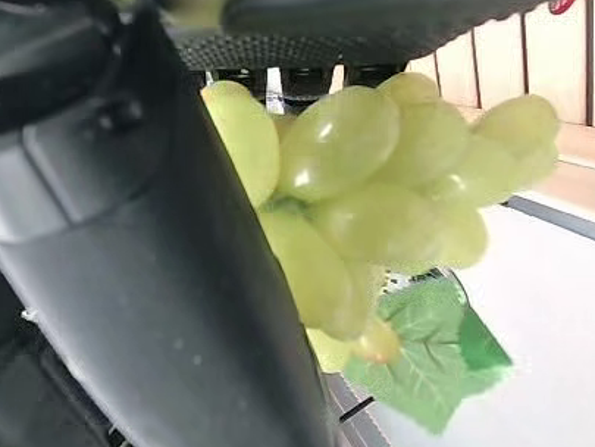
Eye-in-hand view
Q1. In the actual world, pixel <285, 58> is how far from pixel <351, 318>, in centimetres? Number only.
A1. 6.2

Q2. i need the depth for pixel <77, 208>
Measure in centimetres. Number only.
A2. 5.3

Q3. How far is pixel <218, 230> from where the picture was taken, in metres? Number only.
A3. 0.067

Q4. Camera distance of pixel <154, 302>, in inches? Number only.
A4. 2.5

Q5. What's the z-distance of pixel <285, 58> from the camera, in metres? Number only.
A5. 0.087

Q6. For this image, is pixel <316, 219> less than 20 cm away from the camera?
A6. yep

